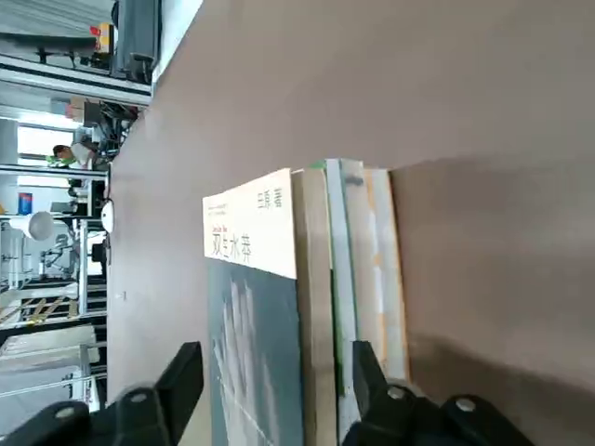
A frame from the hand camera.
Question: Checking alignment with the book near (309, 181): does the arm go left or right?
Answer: right

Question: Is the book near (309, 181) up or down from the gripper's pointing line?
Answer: up

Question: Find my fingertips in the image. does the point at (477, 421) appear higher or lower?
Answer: lower

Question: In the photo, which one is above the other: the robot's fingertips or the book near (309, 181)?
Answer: the book near (309, 181)

